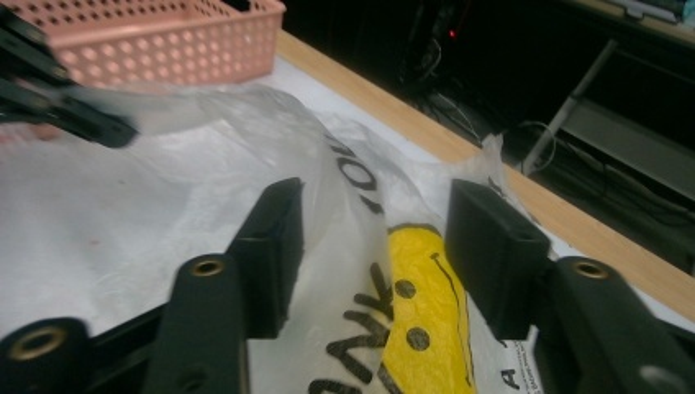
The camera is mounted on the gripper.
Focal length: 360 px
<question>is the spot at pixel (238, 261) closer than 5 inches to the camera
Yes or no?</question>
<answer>Yes.</answer>
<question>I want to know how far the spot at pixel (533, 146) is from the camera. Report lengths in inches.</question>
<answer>61.7</answer>
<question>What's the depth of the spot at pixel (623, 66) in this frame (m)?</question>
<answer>1.236</answer>
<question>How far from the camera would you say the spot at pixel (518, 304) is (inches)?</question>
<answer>3.1</answer>
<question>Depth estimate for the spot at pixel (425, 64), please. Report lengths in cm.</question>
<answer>181.3</answer>
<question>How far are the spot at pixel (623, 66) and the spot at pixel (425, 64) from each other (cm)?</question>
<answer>83.8</answer>
